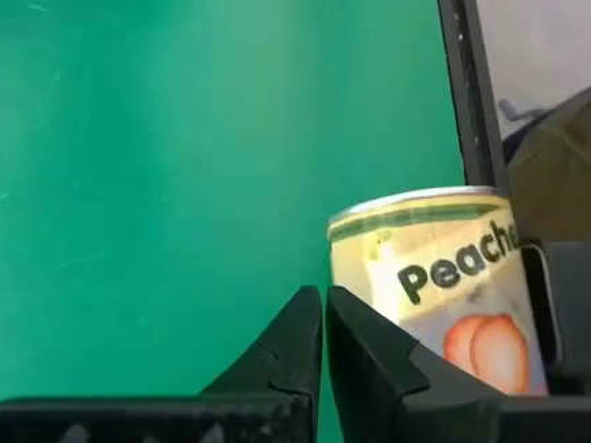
Camera-to-spot at pixel x=315, y=325 range?
Answer:
82 millimetres
Give the 3D distance separating the black rail near x=459, y=101 and the spot at pixel x=244, y=271.
Answer:
136 millimetres
Give the depth of the black rail near x=459, y=101 relative to the camera.
Answer:
224 millimetres
How far is the spot at pixel x=219, y=386 from me, looking through this camera?
Answer:
60 millimetres
